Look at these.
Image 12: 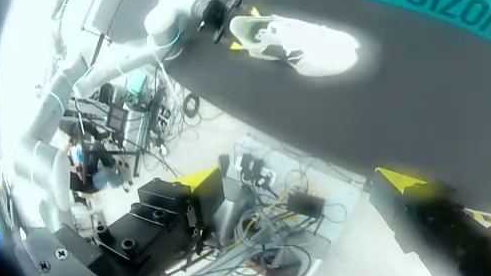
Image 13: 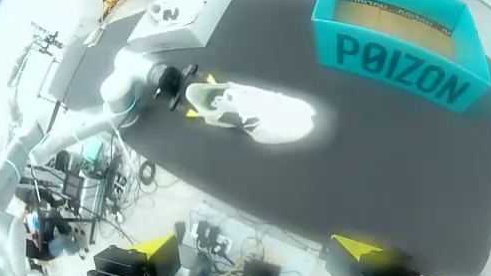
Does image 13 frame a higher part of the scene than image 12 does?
Yes.

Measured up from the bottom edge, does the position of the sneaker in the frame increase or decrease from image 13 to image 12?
Increase.

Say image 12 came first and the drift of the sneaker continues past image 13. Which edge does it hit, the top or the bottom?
The bottom.

